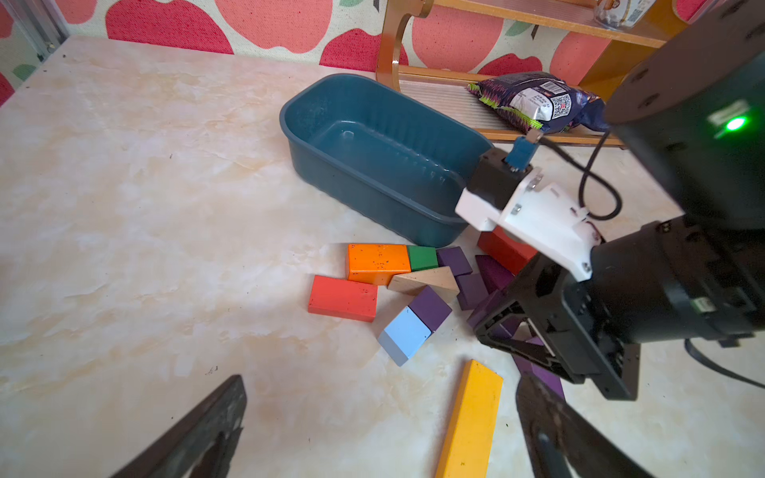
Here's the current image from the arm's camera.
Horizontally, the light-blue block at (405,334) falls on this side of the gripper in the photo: right
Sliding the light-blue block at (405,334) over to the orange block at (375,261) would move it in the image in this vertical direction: up.
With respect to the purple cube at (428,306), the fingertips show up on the left side of the frame.
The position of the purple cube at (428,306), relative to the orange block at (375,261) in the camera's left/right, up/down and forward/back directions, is 5 centimeters right, 4 centimeters down and 1 centimeter back.
